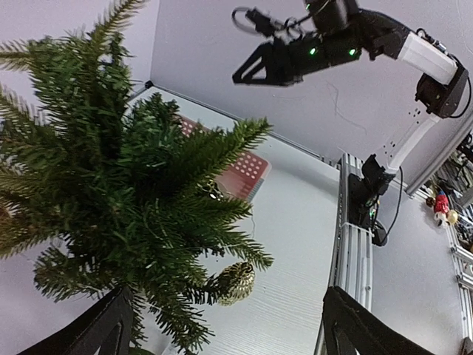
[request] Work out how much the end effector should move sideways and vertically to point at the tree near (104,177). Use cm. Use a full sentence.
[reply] Aiming the tool tip at the tree near (104,177) without moving forward requires 7.6 cm left and 2.6 cm up.
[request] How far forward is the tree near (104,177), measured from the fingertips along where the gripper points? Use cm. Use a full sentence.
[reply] Counting only the direction the gripper points, the tree near (104,177) is ahead of the jaw tips by 6.4 cm.
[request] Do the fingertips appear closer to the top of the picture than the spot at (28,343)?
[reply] Yes.
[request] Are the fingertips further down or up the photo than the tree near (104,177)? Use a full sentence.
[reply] In the photo, the fingertips appear further down.
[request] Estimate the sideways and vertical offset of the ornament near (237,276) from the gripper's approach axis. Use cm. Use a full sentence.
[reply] In the gripper's frame, pointing the fingers straight at the ornament near (237,276) calls for a shift of 0.7 cm right and 9.1 cm down.
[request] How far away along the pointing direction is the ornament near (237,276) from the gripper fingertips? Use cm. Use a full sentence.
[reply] The forward offset of the ornament near (237,276) from the gripper's fingertips along the gripper's axis is 9.5 cm.
